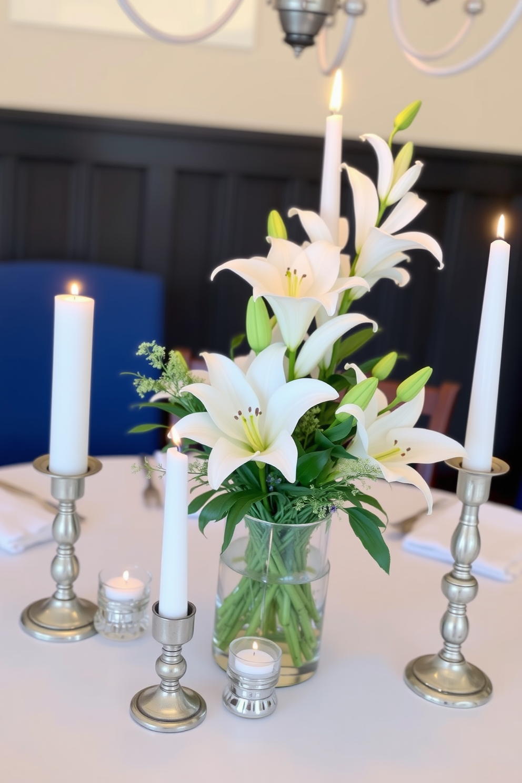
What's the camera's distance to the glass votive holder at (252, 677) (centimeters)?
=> Around 141.0 cm
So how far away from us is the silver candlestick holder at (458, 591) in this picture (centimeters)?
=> Around 150.9 cm
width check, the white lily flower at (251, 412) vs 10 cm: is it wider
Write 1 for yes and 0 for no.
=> 1
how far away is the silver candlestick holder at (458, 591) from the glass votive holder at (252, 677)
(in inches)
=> Around 10.1 in
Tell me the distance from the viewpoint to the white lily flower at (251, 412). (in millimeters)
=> Around 1425 mm
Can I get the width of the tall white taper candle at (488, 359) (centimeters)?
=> Around 2.3 cm
